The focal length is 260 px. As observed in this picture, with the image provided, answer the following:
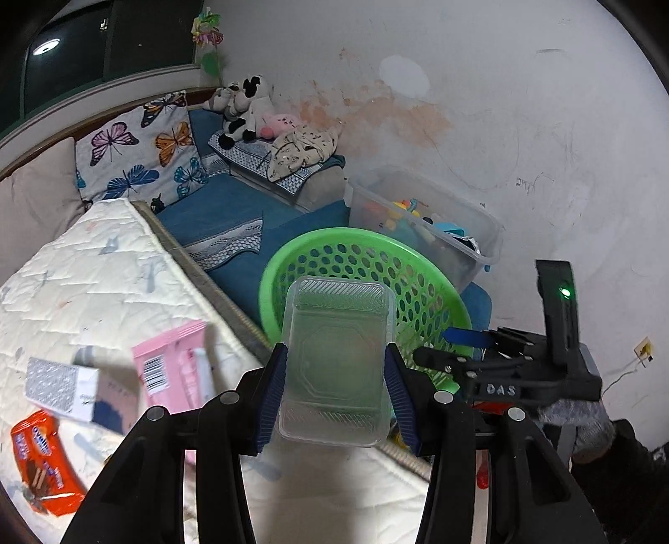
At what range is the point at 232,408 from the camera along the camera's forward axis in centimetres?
6.9

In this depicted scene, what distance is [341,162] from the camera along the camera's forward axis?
3.167ft

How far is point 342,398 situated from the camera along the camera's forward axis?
0.336 feet

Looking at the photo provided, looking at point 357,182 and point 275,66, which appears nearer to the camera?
point 357,182

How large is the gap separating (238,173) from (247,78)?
481 millimetres

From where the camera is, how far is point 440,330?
1.157ft

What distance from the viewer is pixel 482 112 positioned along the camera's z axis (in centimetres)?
56.5

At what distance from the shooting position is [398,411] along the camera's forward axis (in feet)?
0.29

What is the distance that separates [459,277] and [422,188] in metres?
0.39

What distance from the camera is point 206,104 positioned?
3.056ft

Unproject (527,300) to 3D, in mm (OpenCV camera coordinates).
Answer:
(726, 57, 762)

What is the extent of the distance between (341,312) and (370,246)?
29.0 centimetres

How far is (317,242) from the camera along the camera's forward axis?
356mm

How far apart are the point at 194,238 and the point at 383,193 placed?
2.195 feet

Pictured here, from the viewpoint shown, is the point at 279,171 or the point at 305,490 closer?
the point at 305,490

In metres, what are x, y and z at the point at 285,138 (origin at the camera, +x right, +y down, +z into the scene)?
(-0.193, -0.590, 0.906)

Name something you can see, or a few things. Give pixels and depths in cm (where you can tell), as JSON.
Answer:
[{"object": "blue-white carton", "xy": [80, 393]}, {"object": "orange wrapper", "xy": [38, 465]}, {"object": "green mesh basket", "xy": [431, 285]}, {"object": "pink packet", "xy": [176, 368], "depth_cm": 16.3}, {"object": "white quilted bed", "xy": [84, 293]}, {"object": "clear rectangular plastic container", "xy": [335, 360]}]

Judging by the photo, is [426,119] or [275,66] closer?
[426,119]
